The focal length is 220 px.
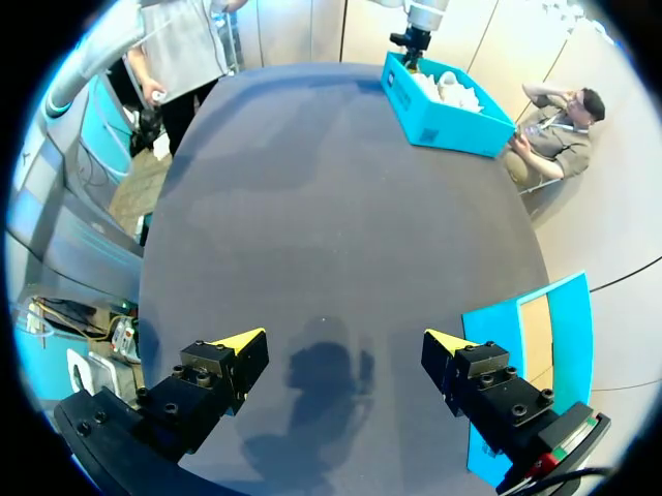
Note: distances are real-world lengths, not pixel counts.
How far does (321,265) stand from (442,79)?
72.9 centimetres

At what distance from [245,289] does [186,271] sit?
13.6 cm

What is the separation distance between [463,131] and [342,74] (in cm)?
50.3

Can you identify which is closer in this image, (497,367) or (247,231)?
(497,367)

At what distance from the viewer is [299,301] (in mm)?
335

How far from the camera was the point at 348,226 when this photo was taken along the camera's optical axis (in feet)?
1.27

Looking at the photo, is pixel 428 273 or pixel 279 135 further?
pixel 279 135

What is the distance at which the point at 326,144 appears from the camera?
0.46 meters

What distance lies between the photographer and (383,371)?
0.31 meters

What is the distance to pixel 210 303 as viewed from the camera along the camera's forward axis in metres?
0.32

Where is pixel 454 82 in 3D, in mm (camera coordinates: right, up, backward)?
(373, 591, -501)

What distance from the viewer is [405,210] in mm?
410

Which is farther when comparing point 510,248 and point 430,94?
point 430,94

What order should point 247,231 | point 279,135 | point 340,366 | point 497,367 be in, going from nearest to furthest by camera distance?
point 497,367, point 340,366, point 247,231, point 279,135

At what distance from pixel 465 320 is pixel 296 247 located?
1.071 ft

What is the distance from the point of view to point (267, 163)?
1.390 feet

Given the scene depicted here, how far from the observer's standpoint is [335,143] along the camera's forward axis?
18.03 inches

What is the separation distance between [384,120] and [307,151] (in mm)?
241

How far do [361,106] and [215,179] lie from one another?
439 millimetres

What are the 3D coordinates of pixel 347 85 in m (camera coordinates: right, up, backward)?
(0.004, 0.568, -0.572)

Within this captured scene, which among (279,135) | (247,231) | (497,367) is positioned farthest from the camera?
(279,135)

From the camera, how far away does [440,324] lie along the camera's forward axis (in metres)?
0.34

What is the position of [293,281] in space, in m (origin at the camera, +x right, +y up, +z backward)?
(-0.085, -0.045, -0.345)
